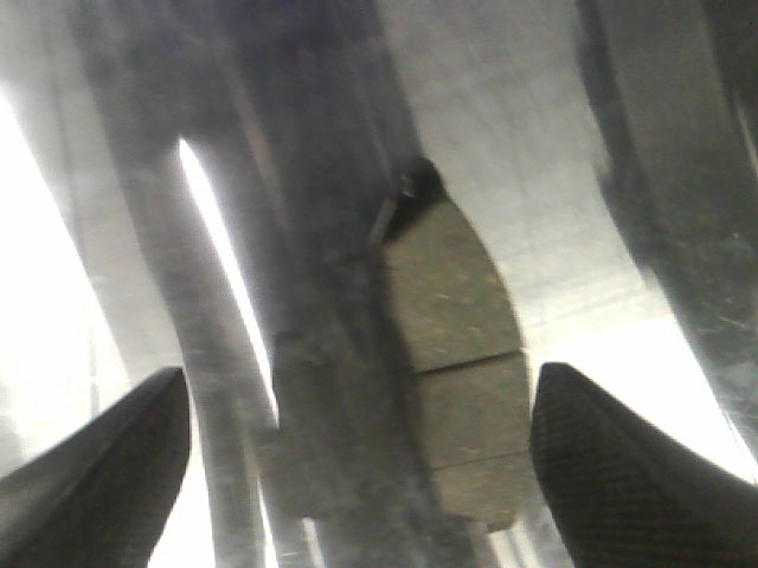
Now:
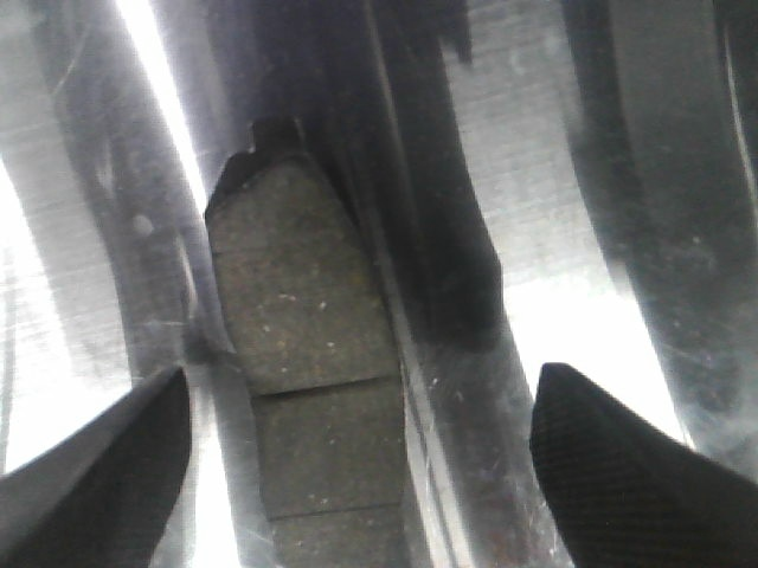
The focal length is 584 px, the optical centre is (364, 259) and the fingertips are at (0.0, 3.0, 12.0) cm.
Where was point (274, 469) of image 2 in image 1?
[434, 428]
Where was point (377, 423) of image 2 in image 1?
[509, 387]
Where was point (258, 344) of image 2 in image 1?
[421, 332]
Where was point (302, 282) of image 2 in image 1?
[452, 284]
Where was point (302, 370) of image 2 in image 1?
[454, 350]
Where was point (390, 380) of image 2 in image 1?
[518, 354]
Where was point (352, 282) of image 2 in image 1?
[487, 281]
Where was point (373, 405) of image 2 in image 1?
[506, 373]
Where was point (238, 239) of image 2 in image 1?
[407, 256]
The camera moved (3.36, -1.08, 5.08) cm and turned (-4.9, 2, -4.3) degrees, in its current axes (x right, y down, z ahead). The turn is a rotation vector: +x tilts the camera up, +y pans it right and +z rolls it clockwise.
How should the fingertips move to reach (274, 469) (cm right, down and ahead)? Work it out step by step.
Same point in image 1: (434, 428)
Lens distortion: small
Corrected for the turn = (434, 428) rotated by (4.9, -2, 4.3) degrees = (401, 379)
Disparity in x = 401 - 274 = 127 px
Pixels from centre = 401 - 364 = 37 px
Depth = (focal length · move right - pixels from centre · move ahead) / disparity = (584 · 3.36 - 37 · 5.08) / 127 = (1962.24 - 187.96) / 127 = 1774.28 / 127 = 14.0 cm
Right of the camera = (x - centre x) · depth / focal length = (274 - 364) · 14.0 / 584 = -2.2 cm
Down from the camera = (y - centre y) · depth / focal length = (469 - 259) · 14.0 / 584 = 5.0 cm
From the fingertips = (right, down, depth) - fingertips = (-2.2, 5.0, 14.0) - (0.0, 3.0, 12.0) = (-2.2, 2.0, 2.0) cm
Between the fingers? no
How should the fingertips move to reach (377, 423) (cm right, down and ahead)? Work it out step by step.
Same point in image 1: (509, 387)
Lens distortion: small
Corrected for the turn = (509, 387) rotated by (4.9, -2, 4.3) degrees = (478, 344)
Disparity in x = 478 - 377 = 101 px
Pixels from centre = 478 - 364 = 114 px
Depth = (focal length · move right - pixels from centre · move ahead) / disparity = (584 · 3.36 - 114 · 5.08) / 101 = (1962.24 - 579.12) / 101 = 1383.12 / 101 = 13.7 cm
Right of the camera = (x - centre x) · depth / focal length = (377 - 364) · 13.7 / 584 = 0.3 cm
Down from the camera = (y - centre y) · depth / focal length = (423 - 259) · 13.7 / 584 = 3.8 cm
From the fingertips = (right, down, depth) - fingertips = (0.3, 3.8, 13.7) - (0.0, 3.0, 12.0) = (0.3, 0.8, 1.7) cm
Between the fingers? maybe
